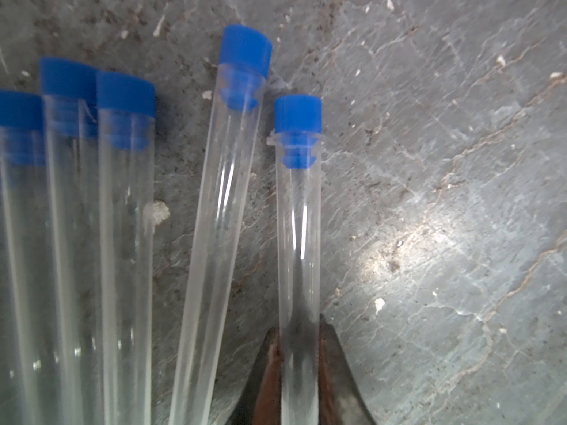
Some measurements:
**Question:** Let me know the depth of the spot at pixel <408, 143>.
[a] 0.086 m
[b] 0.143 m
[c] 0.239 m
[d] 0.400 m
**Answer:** a

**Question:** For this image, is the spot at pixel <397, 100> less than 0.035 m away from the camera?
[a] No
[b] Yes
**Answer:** a

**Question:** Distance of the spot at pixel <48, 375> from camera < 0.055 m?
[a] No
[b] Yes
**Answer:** a

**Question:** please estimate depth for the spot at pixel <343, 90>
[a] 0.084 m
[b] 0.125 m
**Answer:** a

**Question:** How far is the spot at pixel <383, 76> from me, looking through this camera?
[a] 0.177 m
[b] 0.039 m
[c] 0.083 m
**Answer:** c

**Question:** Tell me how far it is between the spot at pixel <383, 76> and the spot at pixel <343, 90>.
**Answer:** 0.014 m

